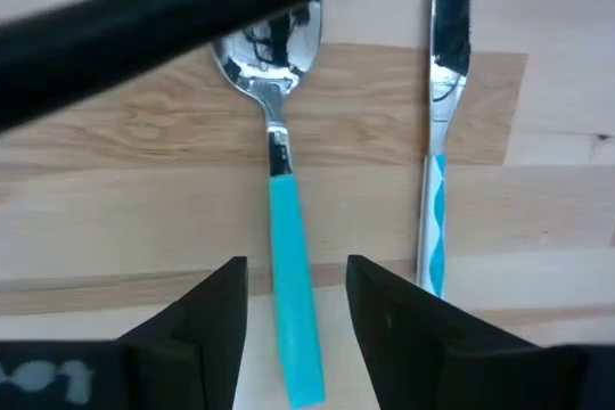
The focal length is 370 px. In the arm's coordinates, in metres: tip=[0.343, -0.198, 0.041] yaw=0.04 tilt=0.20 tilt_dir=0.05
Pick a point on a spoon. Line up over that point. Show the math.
Spoon: at (283, 195)
Spot straight below the gripper: (269, 214)
Gap right in the picture ≈ 0.005 m
Gap up in the picture ≈ 0.009 m
Picture right, in the arm's axes = (cos(yaw), sin(yaw)) = (cos(0.04), sin(0.04)) = (0.999, 0.040)
Picture up, in the arm's axes = (-sin(yaw), cos(yaw)) = (-0.040, 0.999)
Move = gap right × picture right + gap up × picture up = 0.005 × (0.999, 0.040) + 0.009 × (-0.040, 0.999) = (0.005, 0.009) m
New position = tip + move = (0.343, -0.198) + (0.005, 0.009) = (0.348, -0.189) m
Distance to move = √(0.005² + 0.009²) = 0.010 m
Lined up to begin with (within 0.02 m)? 0.010 < 0.02, so yes
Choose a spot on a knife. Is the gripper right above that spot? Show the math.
Knife: at (440, 171)
Spot straight below the gripper: (269, 214)
Gap right in the picture ≈ 0.076 m
Gap up in the picture ≈ 0.016 m
Picture right, in the arm's axes = (cos(yaw), sin(yaw)) = (cos(0.04), sin(0.04)) = (0.999, 0.040)
Picture up, in the arm's axes = (-sin(yaw), cos(yaw)) = (-0.040, 0.999)
Move = gap right × picture right + gap up × picture up = 0.076 × (0.999, 0.040) + 0.016 × (-0.040, 0.999) = (0.075, 0.019) m
New position = tip + move = (0.343, -0.198) + (0.075, 0.019) = (0.418, -0.179) m
Distance to move = √(0.075² + 0.019²) = 0.077 m
Lined up (within 0.02 m)? 0.077 ≥ 0.02, so no
